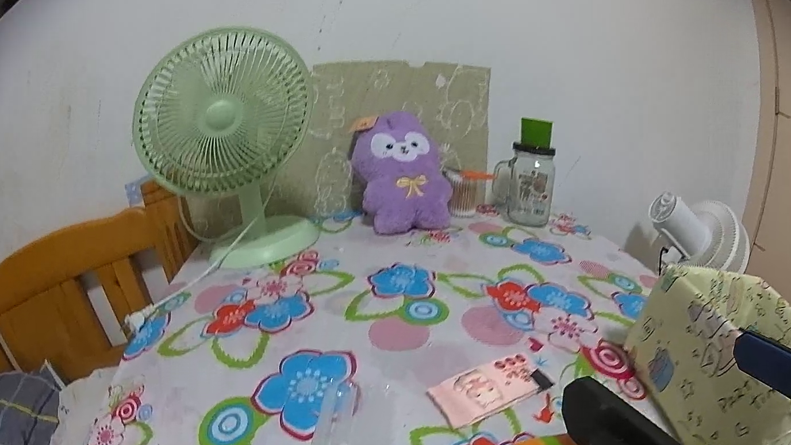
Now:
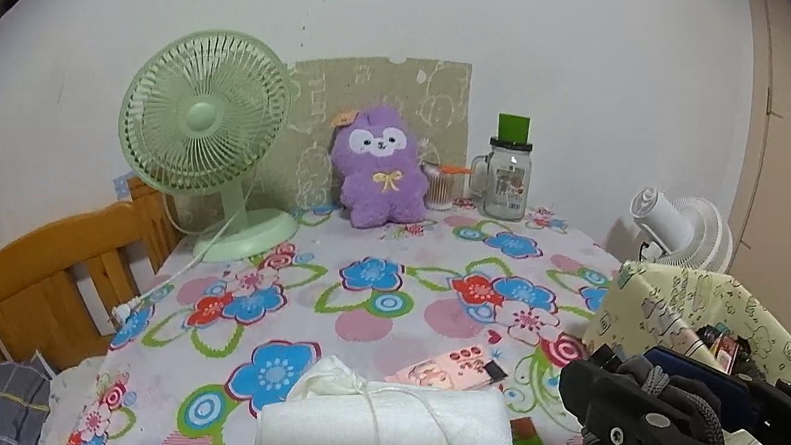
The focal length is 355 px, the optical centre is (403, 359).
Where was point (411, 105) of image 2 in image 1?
[430, 110]
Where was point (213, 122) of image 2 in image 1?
[232, 121]
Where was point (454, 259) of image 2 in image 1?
[484, 265]
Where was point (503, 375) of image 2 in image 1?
[550, 384]
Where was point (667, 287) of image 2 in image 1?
[706, 289]
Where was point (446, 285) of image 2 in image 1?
[480, 292]
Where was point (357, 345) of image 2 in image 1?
[394, 354]
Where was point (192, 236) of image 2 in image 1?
[208, 243]
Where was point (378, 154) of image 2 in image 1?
[401, 158]
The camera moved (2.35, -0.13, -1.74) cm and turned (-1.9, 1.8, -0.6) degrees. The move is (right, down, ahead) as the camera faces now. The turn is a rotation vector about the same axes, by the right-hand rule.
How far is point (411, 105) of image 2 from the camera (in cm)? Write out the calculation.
In image 1: (430, 110)
Lens distortion: too large to triangulate
Depth ≈ 51.2 cm
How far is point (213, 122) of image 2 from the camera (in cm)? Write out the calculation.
In image 1: (232, 121)
Lens distortion: too large to triangulate
Depth ≈ 28.4 cm
